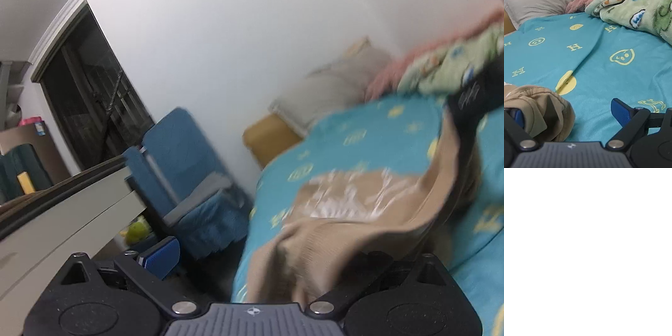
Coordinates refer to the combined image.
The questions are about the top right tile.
Input: Checking: how far is the sheet at (590, 61) from my camera right now?
A) 7.6 inches
B) 15.7 inches
Output: B
Input: Say whether pixel (507, 15) is located less than 70 inches from the camera that shot this.
A) No
B) Yes
Output: B
Input: Find which of pixel (603, 22) and pixel (660, 24) lies farther from the camera.
A) pixel (660, 24)
B) pixel (603, 22)
Output: B
Input: How far is pixel (581, 120) from where the picture was taken?
A) 5.7 inches
B) 9.4 inches
Output: B
Input: What depth would a depth sensor at the camera report for pixel (587, 54)?
A) 16.3 inches
B) 29.1 inches
Output: A
Input: Quick one: depth of pixel (565, 43)?
A) 29.3 inches
B) 20.3 inches
Output: B
Input: How far is pixel (564, 29) from me, looking through this camera?
A) 4.8 inches
B) 8.4 inches
C) 25.4 inches
D) 14.6 inches
Output: C
